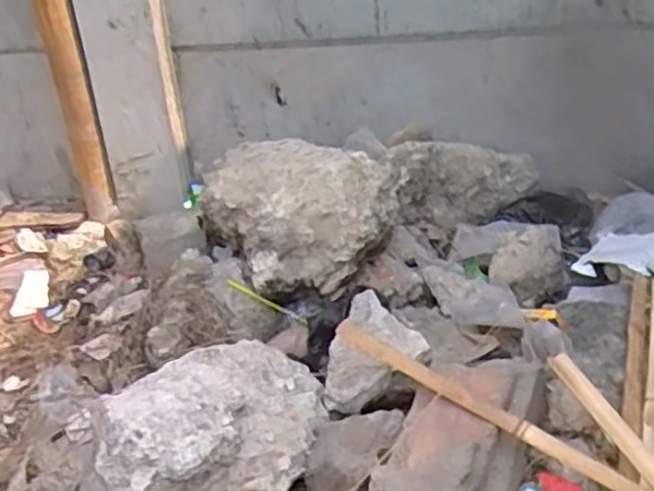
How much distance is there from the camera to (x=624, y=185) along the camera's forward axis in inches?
60.29

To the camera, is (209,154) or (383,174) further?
(209,154)

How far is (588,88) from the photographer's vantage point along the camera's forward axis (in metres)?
1.452

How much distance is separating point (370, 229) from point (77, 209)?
2.621 ft

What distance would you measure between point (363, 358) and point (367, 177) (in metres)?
0.353

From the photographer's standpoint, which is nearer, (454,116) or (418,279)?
(418,279)

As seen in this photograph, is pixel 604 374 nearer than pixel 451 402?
No

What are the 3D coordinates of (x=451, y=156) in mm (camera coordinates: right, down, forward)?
(267, -191, 1524)

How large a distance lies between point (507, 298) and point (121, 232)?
885 millimetres

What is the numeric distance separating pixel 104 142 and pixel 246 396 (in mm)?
837

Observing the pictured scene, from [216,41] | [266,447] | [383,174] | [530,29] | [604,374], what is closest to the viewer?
[266,447]

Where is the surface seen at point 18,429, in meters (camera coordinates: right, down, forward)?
(-0.496, 0.296, 1.147)

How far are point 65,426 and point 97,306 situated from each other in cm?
33.6

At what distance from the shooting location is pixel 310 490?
92.7cm

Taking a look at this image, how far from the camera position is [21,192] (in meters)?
1.704

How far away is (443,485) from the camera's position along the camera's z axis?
0.821 meters

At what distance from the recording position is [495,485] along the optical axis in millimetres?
885

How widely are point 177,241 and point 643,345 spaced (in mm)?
894

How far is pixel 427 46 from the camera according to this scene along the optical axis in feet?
4.861

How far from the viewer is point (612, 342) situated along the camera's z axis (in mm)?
1130

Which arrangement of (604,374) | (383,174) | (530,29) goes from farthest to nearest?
(530,29), (383,174), (604,374)

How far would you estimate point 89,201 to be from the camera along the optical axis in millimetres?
1674

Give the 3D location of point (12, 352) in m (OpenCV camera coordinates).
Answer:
(-0.577, 0.195, 1.306)
